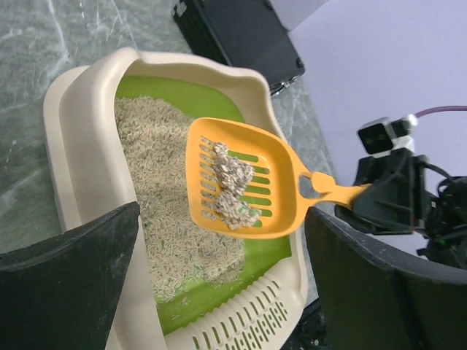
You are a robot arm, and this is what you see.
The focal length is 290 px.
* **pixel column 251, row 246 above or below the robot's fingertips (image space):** below
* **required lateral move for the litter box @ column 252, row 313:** right
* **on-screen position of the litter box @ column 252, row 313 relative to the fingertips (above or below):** below
